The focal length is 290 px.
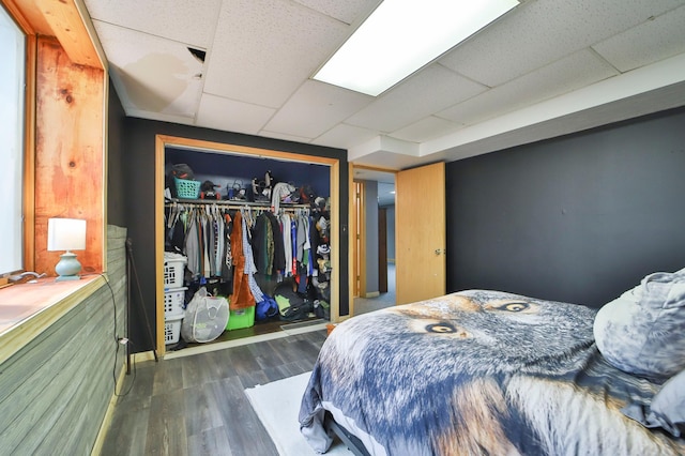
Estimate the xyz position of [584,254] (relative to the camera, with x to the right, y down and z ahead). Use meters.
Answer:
(2.17, 0.24, 2.58)

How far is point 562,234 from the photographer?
8.91 ft

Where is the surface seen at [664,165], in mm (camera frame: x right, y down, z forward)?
(2416, -470, 2160)

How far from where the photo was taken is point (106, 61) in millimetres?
1756

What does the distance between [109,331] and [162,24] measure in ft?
6.03

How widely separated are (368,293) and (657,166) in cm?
397

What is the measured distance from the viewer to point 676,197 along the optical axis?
211 cm

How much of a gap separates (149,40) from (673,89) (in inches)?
127

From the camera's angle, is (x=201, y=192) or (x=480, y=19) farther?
(x=201, y=192)

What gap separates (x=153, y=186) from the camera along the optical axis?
2.73m

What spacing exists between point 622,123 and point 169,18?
3284 millimetres

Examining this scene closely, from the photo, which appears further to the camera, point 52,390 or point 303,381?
point 303,381

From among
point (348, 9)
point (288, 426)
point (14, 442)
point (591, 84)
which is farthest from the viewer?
point (591, 84)

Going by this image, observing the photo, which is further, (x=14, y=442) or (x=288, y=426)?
(x=288, y=426)

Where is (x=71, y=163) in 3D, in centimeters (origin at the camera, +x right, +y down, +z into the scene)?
(-157, -37, 166)

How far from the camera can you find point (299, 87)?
210 cm

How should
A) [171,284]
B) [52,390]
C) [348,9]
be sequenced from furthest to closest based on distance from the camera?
[171,284], [348,9], [52,390]

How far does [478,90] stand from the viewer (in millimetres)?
2174

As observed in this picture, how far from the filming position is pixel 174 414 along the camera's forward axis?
1.86 meters

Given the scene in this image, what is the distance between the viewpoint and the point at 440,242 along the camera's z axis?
352cm

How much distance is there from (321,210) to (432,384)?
3.19m

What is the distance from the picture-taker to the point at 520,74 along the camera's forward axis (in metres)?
1.96

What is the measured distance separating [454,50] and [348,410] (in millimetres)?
2029
